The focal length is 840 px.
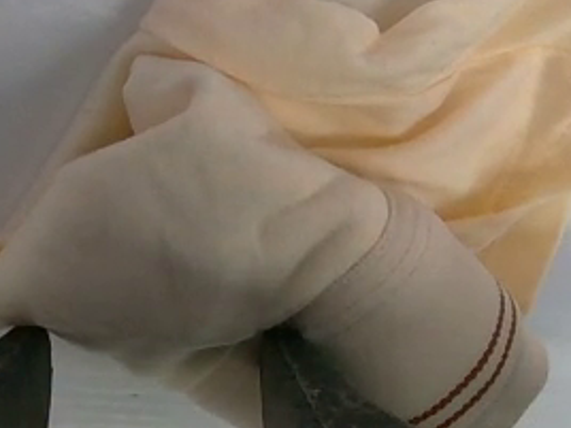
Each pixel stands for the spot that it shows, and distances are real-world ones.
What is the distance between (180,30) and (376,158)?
0.04m

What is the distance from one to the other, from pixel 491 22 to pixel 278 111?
4.3cm

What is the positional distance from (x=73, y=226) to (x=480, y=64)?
0.269 ft

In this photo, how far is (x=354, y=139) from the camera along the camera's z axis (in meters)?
0.15

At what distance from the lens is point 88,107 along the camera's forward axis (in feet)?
0.44

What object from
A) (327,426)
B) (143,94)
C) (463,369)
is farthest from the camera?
(463,369)

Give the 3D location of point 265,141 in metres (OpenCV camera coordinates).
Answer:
(-0.003, -0.011, 0.133)

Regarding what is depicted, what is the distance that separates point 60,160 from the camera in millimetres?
138

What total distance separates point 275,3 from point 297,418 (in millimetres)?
66

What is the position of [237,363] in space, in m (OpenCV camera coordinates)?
(-0.009, 0.027, 0.152)

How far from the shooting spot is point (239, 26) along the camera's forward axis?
0.13 meters

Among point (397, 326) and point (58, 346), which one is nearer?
point (397, 326)

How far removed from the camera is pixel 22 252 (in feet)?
0.41

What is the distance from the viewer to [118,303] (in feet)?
0.43

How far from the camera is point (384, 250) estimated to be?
14.2 cm

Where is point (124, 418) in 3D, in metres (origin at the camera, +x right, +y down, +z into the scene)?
(-0.037, 0.047, 0.189)

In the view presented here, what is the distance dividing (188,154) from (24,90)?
3.0 centimetres

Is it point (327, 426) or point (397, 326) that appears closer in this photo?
point (327, 426)

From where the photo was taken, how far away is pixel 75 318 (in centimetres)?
13.1

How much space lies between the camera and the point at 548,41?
0.534 ft

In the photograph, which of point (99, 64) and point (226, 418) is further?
point (226, 418)

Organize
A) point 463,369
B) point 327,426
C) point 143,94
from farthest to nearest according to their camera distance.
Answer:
point 463,369
point 143,94
point 327,426

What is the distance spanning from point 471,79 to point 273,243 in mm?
53
